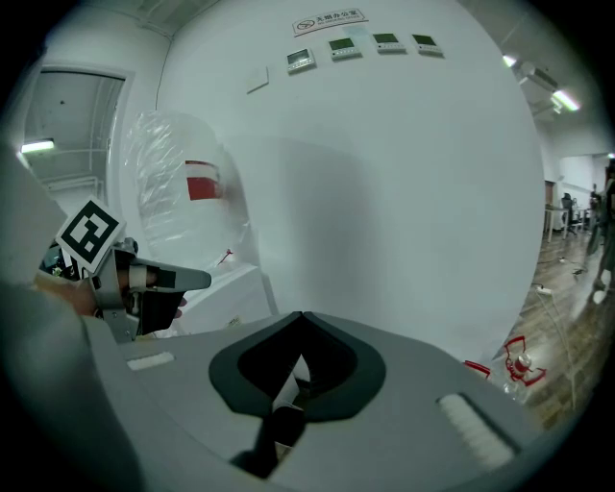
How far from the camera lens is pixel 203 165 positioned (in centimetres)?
28.7

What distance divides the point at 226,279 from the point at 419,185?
0.522m

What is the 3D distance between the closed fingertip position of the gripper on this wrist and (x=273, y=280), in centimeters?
38.6

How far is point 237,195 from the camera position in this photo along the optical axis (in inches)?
16.80

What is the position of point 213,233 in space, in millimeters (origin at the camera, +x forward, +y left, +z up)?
(333, 242, 31)

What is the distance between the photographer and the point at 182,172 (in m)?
0.246

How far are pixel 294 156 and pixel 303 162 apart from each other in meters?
0.032

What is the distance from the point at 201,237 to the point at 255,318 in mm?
281

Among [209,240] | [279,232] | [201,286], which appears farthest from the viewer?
[279,232]

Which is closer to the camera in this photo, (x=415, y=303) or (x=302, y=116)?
(x=302, y=116)

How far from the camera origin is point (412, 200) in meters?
0.281

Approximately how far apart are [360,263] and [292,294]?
242mm

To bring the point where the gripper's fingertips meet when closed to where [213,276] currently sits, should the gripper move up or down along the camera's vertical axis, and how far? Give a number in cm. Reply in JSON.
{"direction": "down", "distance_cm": 3.1}

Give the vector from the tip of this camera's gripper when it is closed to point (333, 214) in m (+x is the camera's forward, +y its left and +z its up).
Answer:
(0.245, -0.070, 0.128)

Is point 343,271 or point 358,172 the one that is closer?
point 358,172

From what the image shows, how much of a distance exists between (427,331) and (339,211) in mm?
467

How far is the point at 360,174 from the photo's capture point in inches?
11.99

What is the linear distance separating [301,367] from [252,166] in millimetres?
871

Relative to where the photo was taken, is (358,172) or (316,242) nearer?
(358,172)

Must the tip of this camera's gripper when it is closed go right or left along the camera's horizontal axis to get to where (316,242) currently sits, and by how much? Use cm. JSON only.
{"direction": "right", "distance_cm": 2.9}

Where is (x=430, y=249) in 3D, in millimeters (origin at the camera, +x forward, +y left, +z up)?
(293, -300, -11)

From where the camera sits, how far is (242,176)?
404 mm

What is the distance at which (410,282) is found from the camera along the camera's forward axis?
0.331m

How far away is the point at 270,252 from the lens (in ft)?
1.455

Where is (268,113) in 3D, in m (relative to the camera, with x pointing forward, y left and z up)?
(0.323, 0.113, 0.375)

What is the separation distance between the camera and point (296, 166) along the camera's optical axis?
0.347m

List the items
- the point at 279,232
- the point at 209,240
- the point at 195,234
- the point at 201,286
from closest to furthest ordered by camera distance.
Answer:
the point at 201,286 < the point at 195,234 < the point at 209,240 < the point at 279,232
